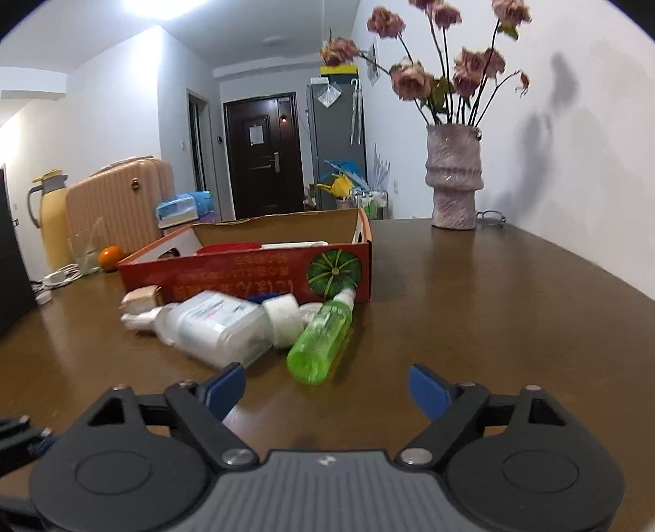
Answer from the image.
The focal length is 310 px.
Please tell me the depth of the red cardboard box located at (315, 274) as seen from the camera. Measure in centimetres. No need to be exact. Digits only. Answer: 32
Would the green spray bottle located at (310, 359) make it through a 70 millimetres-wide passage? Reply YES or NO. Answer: YES.
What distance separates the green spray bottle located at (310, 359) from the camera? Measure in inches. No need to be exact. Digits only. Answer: 9
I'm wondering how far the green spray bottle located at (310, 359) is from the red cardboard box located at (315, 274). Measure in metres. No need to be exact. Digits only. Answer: 0.12
